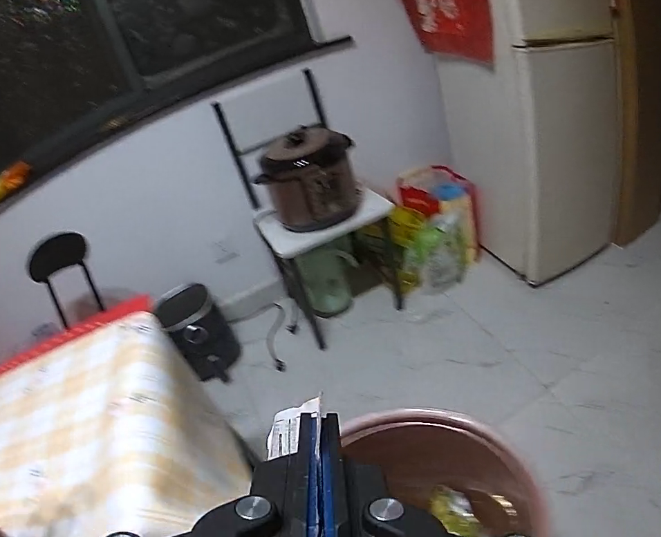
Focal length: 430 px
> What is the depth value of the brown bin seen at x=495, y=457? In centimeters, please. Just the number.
34.6
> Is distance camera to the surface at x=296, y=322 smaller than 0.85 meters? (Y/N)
N
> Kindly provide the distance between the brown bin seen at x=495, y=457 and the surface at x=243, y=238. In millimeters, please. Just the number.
1384
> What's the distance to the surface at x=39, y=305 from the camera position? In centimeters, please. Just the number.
135.0
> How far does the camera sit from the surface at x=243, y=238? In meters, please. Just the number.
1.610
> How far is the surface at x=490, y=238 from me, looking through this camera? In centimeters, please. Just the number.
159.6
